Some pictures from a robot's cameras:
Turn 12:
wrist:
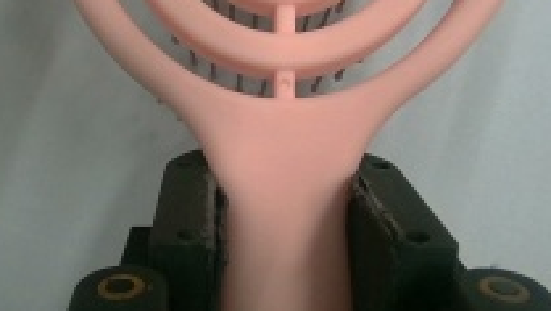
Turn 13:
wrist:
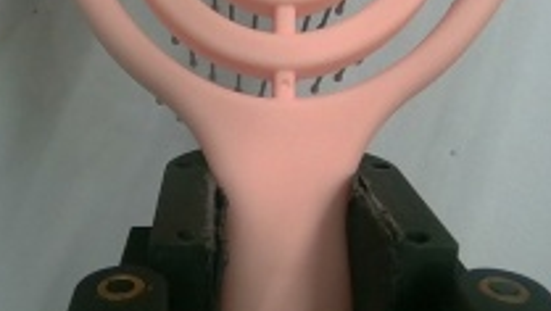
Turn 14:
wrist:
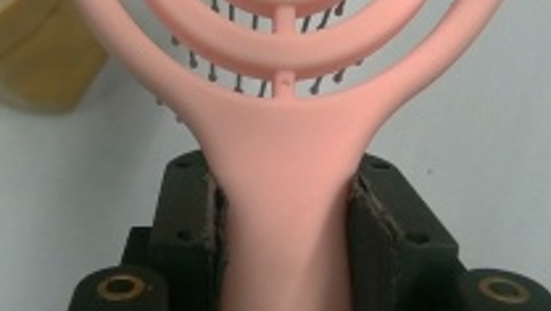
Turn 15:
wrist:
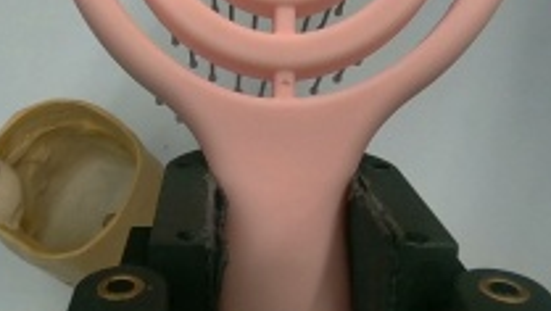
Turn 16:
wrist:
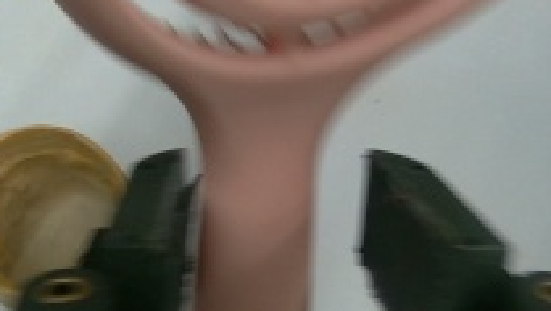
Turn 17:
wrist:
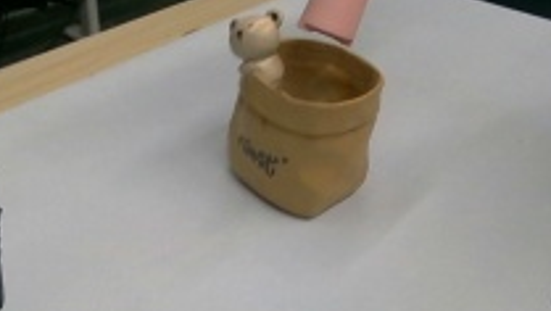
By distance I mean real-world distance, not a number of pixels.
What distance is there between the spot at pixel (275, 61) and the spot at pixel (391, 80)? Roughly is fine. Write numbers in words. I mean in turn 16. Twenty-five centimetres.
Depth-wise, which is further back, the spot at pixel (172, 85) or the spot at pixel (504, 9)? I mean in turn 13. The spot at pixel (504, 9).
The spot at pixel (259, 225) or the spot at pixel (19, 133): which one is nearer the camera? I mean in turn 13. The spot at pixel (259, 225).
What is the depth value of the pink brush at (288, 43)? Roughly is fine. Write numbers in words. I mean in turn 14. Eight centimetres.
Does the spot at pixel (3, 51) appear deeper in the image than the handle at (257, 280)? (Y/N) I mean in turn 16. Y.
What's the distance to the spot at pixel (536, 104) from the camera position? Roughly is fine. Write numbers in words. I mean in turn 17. Forty-six centimetres.
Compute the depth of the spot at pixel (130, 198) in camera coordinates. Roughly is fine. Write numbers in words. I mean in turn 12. Twelve centimetres.
